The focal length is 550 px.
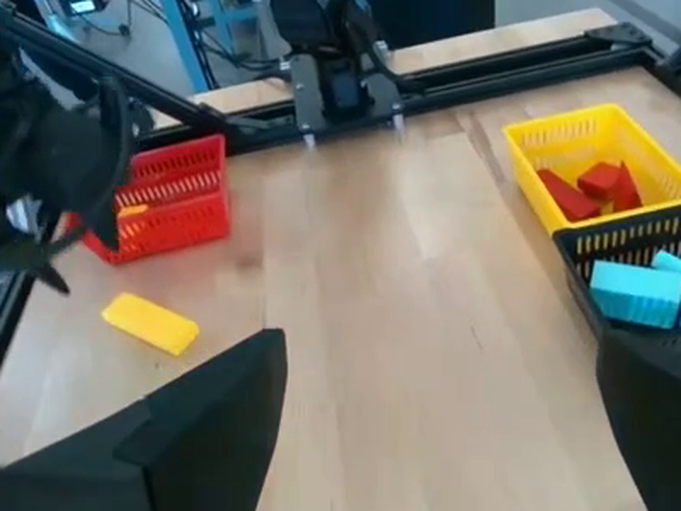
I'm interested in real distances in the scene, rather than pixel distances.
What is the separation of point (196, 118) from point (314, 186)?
0.161 m

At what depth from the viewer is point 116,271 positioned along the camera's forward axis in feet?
1.814

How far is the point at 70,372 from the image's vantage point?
1.534 feet

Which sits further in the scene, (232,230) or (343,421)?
(232,230)

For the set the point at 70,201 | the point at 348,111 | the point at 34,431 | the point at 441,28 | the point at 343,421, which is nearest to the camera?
the point at 70,201

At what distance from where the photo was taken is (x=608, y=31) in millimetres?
685

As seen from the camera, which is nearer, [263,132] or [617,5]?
[263,132]

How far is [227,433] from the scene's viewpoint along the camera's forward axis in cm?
8.6

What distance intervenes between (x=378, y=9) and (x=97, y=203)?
8.286 feet

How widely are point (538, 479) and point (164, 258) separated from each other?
1.301 ft

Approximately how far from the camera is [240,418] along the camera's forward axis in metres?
0.090

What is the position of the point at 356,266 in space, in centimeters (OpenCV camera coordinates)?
(1.5, 1.0, 49.3)

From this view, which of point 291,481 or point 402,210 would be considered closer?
point 291,481

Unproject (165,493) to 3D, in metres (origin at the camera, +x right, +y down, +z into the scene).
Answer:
(-0.021, 0.029, 0.068)

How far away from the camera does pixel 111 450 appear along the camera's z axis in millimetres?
64

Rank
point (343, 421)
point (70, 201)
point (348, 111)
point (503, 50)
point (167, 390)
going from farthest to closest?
point (503, 50) → point (348, 111) → point (343, 421) → point (70, 201) → point (167, 390)

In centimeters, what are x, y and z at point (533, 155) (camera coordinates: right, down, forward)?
(18.6, -9.6, 51.8)

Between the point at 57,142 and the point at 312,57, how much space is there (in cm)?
37.9

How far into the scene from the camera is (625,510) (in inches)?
11.76

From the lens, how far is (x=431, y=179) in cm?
56.6

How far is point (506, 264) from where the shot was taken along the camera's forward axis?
459 mm

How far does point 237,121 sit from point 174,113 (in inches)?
2.84

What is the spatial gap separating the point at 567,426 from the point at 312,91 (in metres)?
0.496
